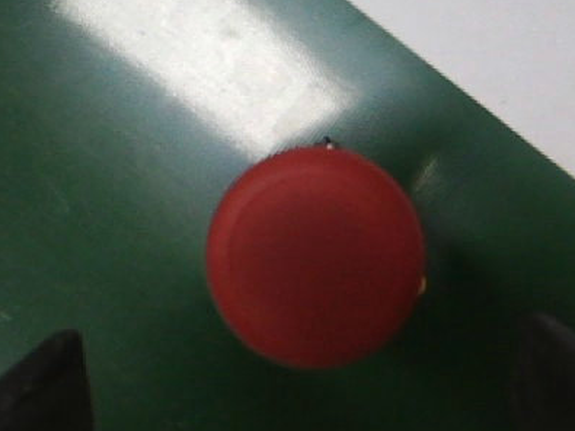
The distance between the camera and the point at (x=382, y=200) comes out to 13.8cm.
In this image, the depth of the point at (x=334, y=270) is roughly 13.7cm.
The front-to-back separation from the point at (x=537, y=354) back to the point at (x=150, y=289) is 10.0cm.
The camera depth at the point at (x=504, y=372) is 19.6cm.
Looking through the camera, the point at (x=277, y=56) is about 20.0cm away.
